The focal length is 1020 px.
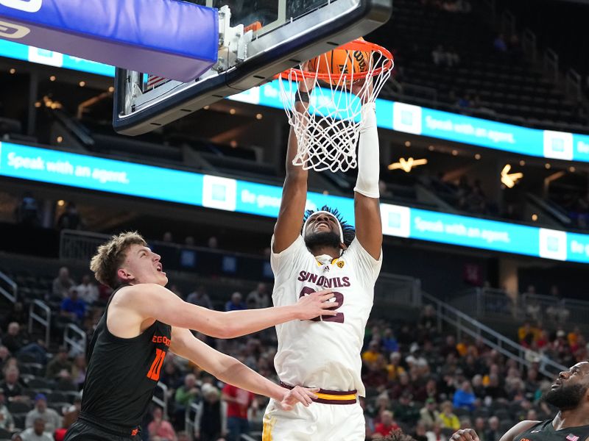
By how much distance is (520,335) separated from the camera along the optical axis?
24641 millimetres

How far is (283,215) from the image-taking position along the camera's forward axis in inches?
242

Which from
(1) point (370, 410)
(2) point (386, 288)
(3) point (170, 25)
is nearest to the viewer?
(3) point (170, 25)

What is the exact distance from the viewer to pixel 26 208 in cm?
2222

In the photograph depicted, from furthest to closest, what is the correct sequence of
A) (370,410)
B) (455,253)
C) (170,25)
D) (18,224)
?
(455,253)
(18,224)
(370,410)
(170,25)

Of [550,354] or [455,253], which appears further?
[455,253]

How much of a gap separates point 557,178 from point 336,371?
2941 centimetres

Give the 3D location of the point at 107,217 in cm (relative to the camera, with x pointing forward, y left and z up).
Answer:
(2702, 498, 9)

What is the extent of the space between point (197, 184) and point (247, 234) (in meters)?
5.02

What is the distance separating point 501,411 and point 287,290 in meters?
11.7

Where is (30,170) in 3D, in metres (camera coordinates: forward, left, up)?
(21.53, 5.59, 1.07)

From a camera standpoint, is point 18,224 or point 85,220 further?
point 85,220

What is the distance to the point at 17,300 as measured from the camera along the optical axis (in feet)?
61.6

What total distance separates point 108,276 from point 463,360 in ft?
54.6

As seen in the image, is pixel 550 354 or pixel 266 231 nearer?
pixel 550 354

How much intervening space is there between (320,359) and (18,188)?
1946 centimetres

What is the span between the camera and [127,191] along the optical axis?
2262cm

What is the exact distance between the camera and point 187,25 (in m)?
6.12

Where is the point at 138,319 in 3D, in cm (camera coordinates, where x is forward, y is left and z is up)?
(495, 76, -48)

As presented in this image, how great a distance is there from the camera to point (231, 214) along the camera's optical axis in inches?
961

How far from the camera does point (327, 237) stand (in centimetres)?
628

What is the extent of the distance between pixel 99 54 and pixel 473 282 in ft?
82.8

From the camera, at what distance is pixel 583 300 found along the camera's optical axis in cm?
3159
